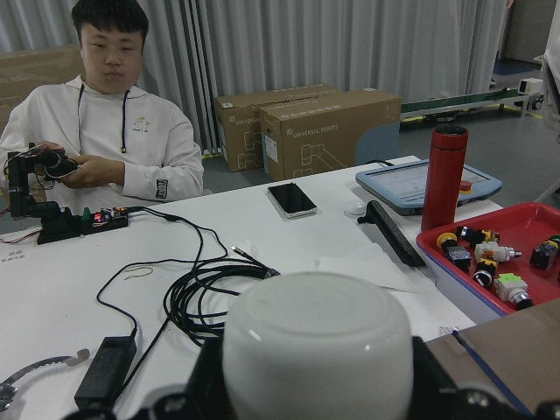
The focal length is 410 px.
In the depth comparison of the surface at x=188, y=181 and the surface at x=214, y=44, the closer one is the surface at x=188, y=181.
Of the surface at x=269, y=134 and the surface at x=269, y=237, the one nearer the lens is the surface at x=269, y=237.
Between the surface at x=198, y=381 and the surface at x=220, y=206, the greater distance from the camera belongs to the surface at x=220, y=206.
